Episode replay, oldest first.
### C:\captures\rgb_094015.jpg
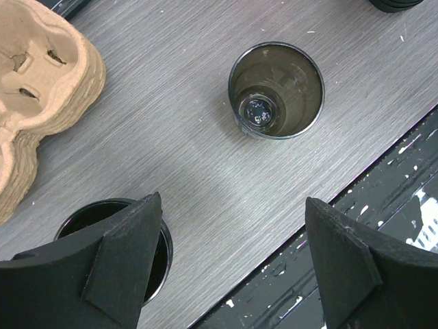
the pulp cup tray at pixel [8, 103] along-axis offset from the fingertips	12.3 centimetres
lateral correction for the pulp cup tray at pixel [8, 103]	left: 19.6 centimetres
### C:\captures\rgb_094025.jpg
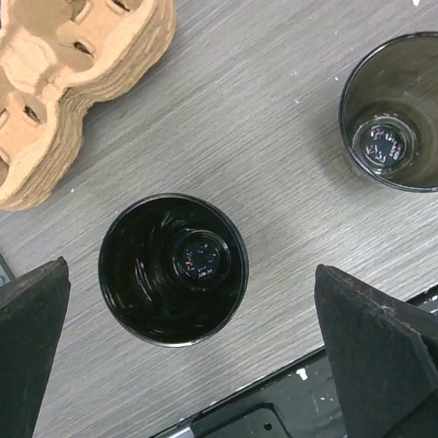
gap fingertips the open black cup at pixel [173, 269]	18.0 centimetres
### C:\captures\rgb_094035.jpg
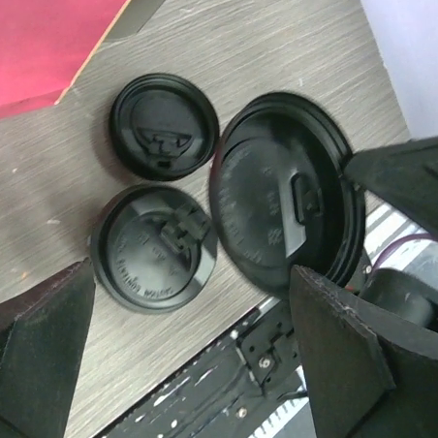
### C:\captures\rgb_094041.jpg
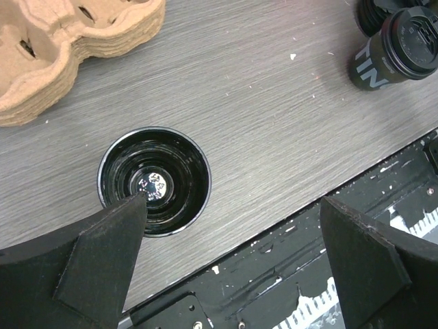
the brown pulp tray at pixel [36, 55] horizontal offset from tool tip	left: 18.7 centimetres
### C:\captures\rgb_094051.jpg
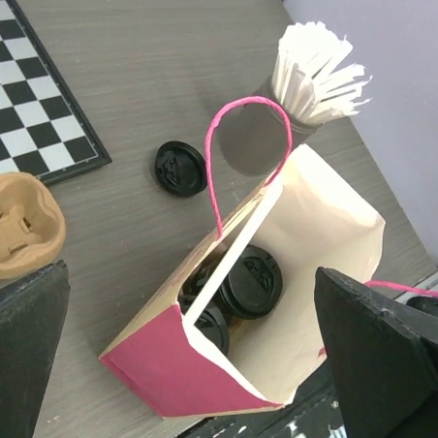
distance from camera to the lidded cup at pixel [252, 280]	49.3 centimetres
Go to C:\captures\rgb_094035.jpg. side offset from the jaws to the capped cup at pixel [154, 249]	left: 2.6 centimetres
